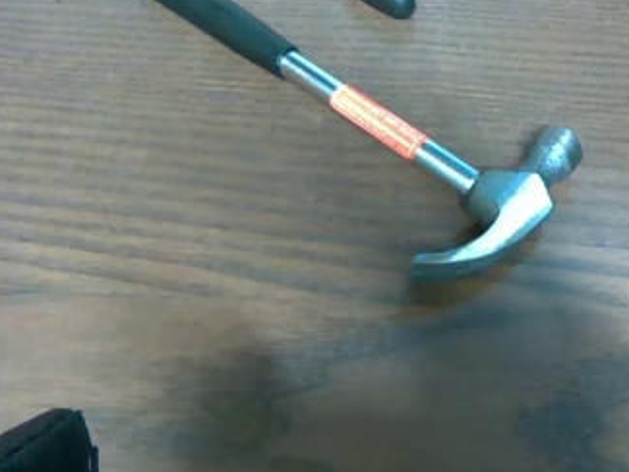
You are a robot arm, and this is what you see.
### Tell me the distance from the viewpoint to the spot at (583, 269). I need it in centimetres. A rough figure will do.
Depth: 18 centimetres.

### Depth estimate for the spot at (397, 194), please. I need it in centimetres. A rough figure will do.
About 20 centimetres.

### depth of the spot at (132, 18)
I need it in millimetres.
Roughly 246 millimetres.

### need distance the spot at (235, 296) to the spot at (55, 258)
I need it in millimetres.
Close to 59 millimetres.

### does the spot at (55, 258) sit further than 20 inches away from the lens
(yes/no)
no

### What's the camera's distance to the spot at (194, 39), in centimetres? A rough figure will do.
Approximately 24 centimetres.

